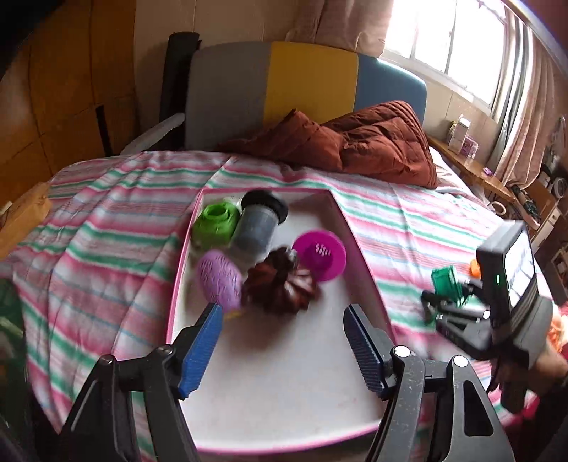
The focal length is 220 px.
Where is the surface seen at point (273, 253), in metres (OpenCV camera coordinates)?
(-0.007, 0.004, 0.168)

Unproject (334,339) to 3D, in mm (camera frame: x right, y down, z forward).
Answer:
(48, 83, 185)

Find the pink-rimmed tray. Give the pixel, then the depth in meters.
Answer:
(358,245), 0.229 meters

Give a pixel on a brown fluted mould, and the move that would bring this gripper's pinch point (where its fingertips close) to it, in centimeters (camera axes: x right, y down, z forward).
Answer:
(280, 284), offset (-0.1, -0.5, 4.9)

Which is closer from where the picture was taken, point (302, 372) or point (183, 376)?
point (183, 376)

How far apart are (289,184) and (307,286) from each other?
231 mm

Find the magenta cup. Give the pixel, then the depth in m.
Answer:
(319, 254), 0.207 m

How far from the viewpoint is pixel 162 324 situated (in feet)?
0.585

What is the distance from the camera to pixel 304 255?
21.1 centimetres

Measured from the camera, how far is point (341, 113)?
768mm

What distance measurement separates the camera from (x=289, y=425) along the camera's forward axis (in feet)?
0.425

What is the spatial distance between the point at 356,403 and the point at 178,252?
0.804 ft

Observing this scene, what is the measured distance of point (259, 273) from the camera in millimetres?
188

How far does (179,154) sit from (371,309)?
18.88 inches

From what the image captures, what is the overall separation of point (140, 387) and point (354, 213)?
335 millimetres

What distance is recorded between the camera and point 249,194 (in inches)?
9.53

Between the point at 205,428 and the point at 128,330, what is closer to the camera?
the point at 205,428

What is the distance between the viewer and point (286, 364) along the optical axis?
16.6 centimetres

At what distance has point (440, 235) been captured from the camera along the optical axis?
0.328 m
